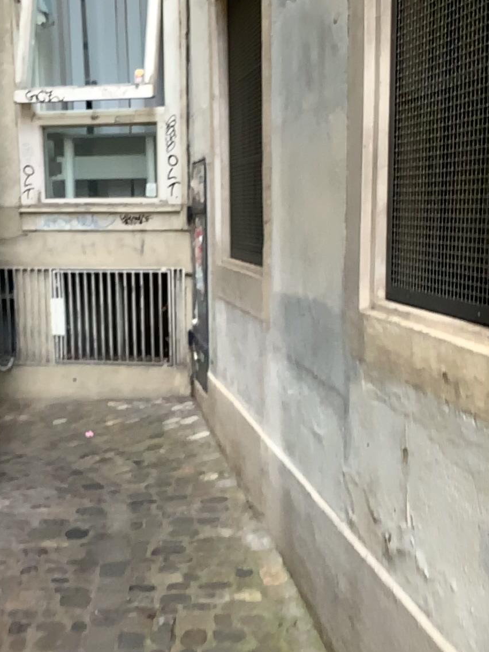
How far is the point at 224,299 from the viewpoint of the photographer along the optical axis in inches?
173

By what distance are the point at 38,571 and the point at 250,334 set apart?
4.32 feet

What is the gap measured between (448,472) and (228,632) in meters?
1.27

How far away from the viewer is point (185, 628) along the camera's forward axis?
284cm

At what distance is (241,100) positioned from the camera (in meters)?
4.24

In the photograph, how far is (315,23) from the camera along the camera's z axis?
271 centimetres

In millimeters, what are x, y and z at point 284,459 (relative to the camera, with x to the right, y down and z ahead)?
(139, 460, 3198)

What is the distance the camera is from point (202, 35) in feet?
14.9

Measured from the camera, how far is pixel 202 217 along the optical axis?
4740 mm

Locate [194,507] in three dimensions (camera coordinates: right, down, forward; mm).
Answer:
(-209, 749, 3821)

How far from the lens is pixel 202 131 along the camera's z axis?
464 cm

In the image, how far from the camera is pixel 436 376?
6.17ft

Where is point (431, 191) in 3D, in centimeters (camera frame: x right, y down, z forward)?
(43, -31, 215)

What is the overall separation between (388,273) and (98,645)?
1392 mm

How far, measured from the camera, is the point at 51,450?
4.53 m
